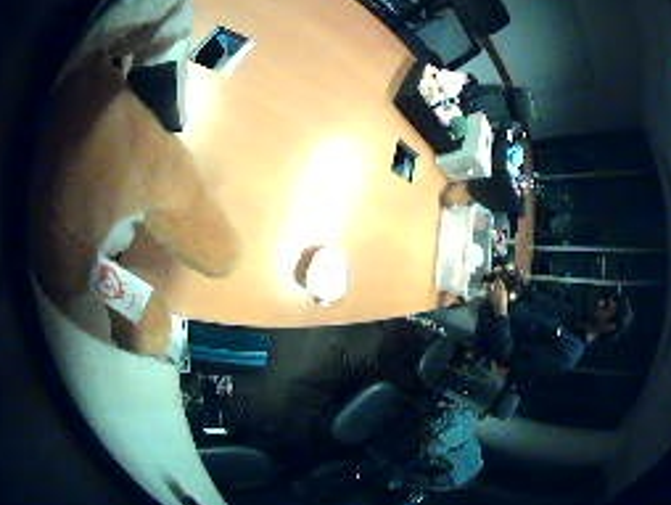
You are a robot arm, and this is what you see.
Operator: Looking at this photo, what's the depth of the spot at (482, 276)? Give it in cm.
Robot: 95.1 centimeters
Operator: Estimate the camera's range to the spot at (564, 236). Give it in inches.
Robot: 78.4 inches
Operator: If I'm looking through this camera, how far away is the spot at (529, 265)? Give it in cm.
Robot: 191.7 centimeters
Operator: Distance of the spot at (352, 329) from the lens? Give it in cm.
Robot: 163.3 centimeters
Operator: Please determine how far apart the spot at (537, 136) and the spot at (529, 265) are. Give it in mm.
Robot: 2352 millimeters
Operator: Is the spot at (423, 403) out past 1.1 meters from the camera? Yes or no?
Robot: yes
